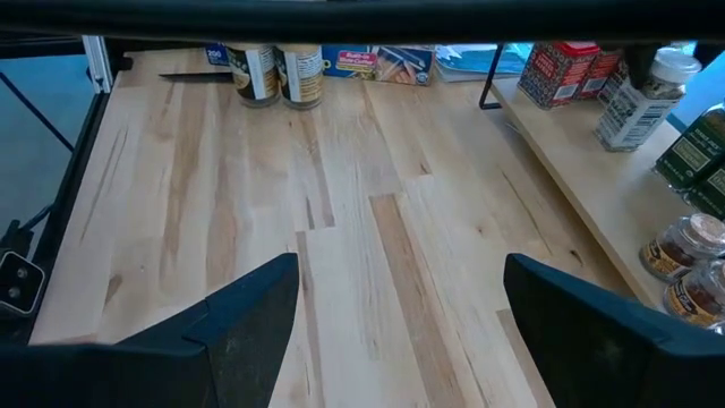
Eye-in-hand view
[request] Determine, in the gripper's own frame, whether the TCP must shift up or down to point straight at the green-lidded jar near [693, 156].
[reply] down
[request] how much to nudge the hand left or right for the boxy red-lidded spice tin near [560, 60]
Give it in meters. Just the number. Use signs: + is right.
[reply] 0.215
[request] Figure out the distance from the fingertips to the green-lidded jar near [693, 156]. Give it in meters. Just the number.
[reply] 0.418
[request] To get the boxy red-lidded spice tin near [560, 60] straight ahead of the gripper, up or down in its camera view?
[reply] up
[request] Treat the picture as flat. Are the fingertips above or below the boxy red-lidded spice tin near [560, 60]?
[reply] below
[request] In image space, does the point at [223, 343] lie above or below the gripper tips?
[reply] below
